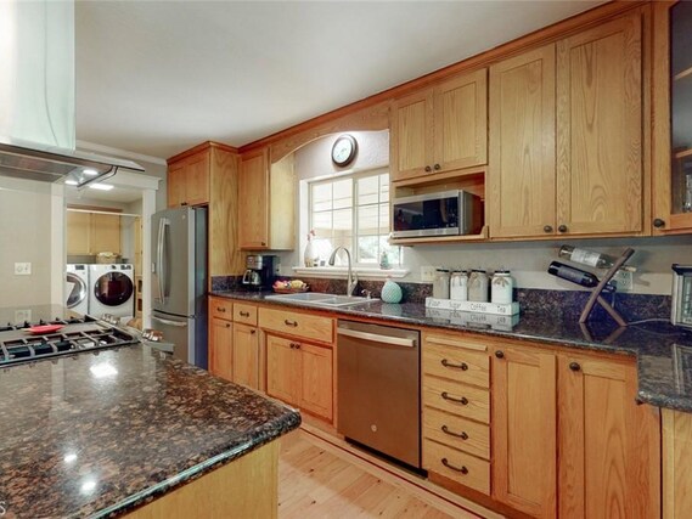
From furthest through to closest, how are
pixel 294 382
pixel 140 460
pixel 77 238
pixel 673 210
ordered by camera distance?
pixel 77 238, pixel 294 382, pixel 673 210, pixel 140 460

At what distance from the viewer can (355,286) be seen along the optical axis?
2864 millimetres

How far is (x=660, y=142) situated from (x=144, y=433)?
2006 mm

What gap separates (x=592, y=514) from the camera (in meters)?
1.40

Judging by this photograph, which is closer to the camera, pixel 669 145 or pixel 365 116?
pixel 669 145

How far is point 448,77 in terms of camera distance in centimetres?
211

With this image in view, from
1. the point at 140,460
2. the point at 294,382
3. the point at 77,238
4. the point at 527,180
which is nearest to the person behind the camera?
the point at 140,460

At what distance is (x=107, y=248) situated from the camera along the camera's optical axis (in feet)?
20.8

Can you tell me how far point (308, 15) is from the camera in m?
1.64

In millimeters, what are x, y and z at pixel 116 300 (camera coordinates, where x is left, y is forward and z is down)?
(3798, 5699, 682)

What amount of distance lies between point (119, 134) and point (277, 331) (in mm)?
2243

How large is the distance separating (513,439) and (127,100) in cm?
304

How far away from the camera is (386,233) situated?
2850 millimetres

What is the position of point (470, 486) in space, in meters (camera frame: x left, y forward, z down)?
(-0.58, 1.70, 1.06)

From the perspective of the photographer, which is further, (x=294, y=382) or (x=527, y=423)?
(x=294, y=382)

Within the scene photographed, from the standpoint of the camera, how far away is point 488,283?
209 centimetres

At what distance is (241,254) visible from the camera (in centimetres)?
360

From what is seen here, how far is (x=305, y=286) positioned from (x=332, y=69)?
1.73 meters

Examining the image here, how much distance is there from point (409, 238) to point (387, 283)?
44cm

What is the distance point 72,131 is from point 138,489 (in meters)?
1.39

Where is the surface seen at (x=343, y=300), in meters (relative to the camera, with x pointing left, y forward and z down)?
(0.02, 2.83, 0.33)

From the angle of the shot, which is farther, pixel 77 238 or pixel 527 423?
pixel 77 238

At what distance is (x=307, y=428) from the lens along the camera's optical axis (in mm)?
2464
